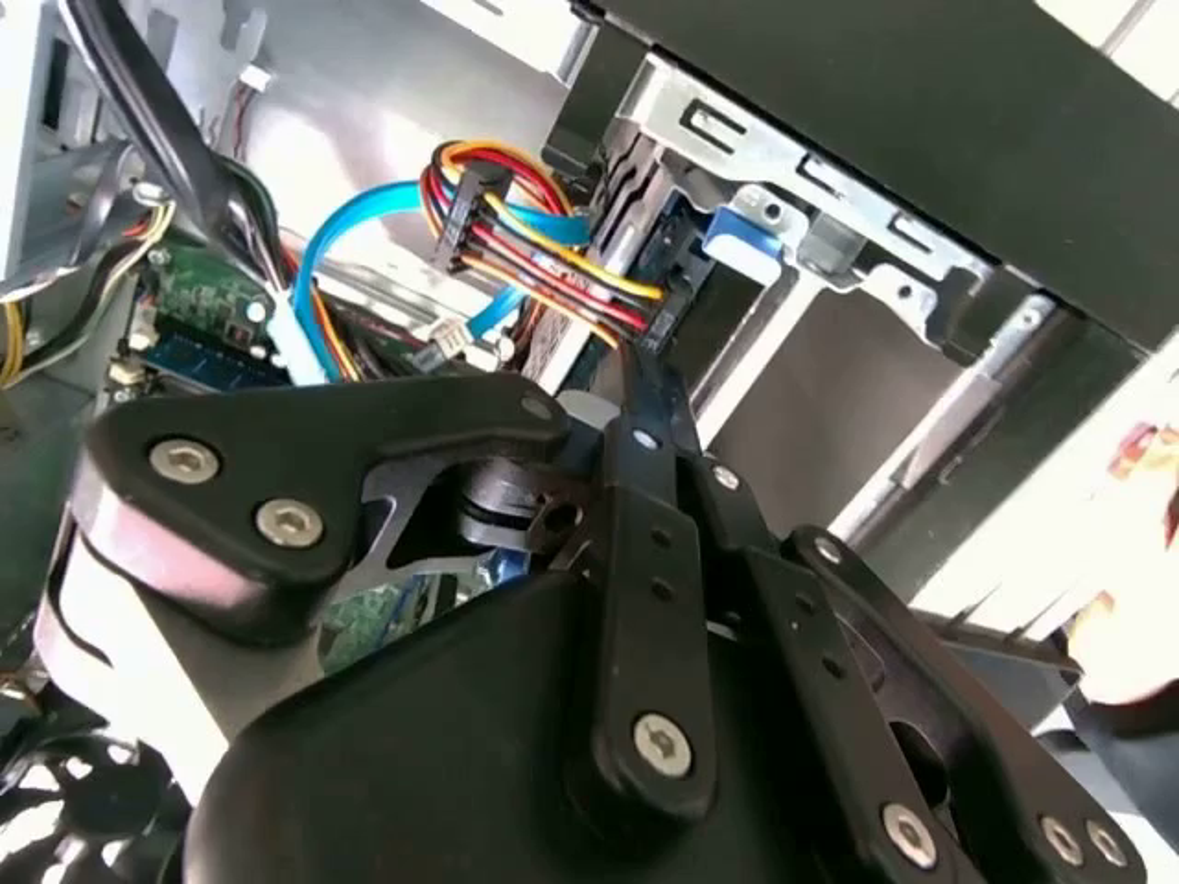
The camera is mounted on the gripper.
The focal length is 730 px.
[INFO] sensor-to-blue carrier located at (737,229) distance (centimetres): 15.3
[INFO] true length of the blue carrier located at (737,229) (centimetres): 1.8
